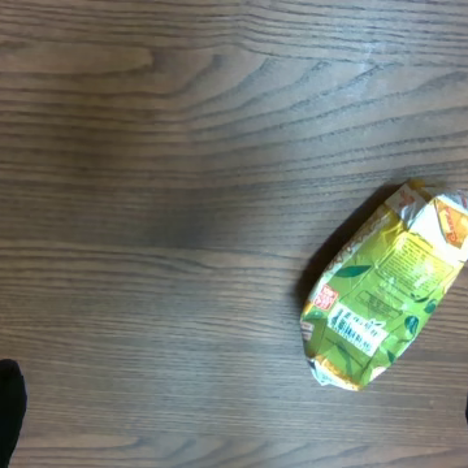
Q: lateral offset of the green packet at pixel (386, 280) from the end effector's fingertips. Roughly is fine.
right: 9 centimetres
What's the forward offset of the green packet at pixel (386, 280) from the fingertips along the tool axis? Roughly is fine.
14 centimetres
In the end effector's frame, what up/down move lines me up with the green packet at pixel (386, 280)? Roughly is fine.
down: 6 centimetres
